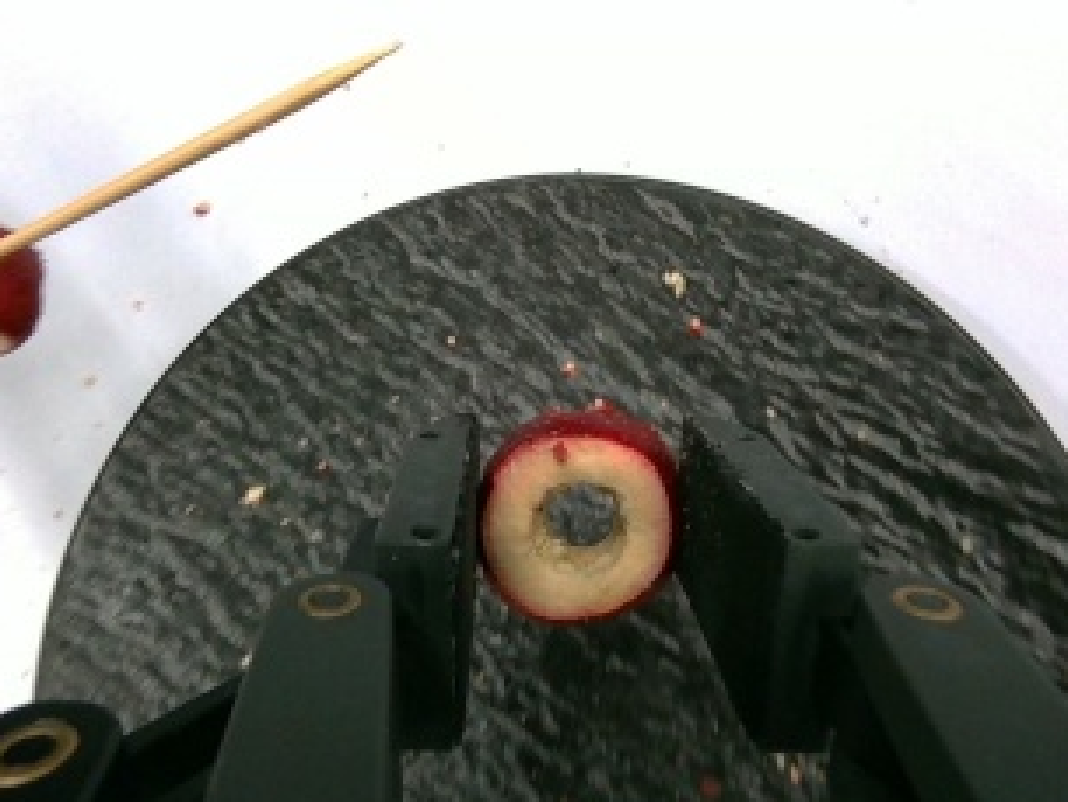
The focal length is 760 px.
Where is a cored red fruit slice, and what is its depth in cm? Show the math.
Pixel: (579, 460)
Endpoints: (571, 409), (586, 619)
Size in pixels = √((586 - 571)² + (619 - 409)²) = 211 px
Real size ≈ 2.6 cm
Depth = focal length · real size / size in pixels = 760 · 2.6 / 211 = 9.4 cm
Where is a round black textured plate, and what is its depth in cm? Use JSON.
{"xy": [425, 320], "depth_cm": 17.2}
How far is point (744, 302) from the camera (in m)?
0.158
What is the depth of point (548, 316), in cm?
16.8
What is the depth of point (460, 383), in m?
0.170
